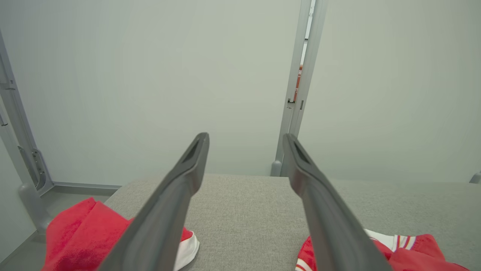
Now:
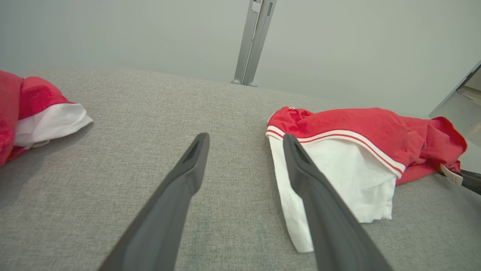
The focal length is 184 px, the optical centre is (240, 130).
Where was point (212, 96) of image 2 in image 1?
[275, 202]
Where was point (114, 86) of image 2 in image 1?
[201, 201]
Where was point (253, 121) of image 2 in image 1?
hidden
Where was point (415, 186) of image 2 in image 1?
out of view
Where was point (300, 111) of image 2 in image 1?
hidden
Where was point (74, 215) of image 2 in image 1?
out of view
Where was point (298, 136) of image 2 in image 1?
hidden
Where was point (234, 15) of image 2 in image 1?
[272, 114]
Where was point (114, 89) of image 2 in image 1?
[201, 205]
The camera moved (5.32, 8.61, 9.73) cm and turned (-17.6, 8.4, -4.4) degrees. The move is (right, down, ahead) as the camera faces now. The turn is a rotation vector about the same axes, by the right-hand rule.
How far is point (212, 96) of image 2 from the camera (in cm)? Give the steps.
Match in image 1: (275, 202)
Lens distortion: small
Corrected for the turn = (275, 202) rotated by (17.6, -8.4, 4.4) degrees = (243, 143)
Shift in y = 143 - 96 = 47 px
Pixels from centre = 143 - 130 = 13 px
Depth = (focal length * move down - pixels from centre * move ahead) / shift = (184 * 8.61 - 13 * 9.73) / 47 = (1584.24 - 126.49) / 47 = 1457.75 / 47 = 31.0 cm
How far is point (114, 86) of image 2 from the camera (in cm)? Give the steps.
Match in image 1: (201, 201)
Lens distortion: small
Corrected for the turn = (201, 201) rotated by (17.6, -8.4, 4.4) degrees = (172, 139)
Shift in x = 172 - 114 = 58 px
Pixels from centre = 172 - 240 = -68 px
Depth = (focal length * move right - pixels from centre * move ahead) / shift = (184 * 5.32 - (-68) * 9.73) / 58 = (978.88 - (-661.64)) / 58 = 1640.52 / 58 = 28.3 cm
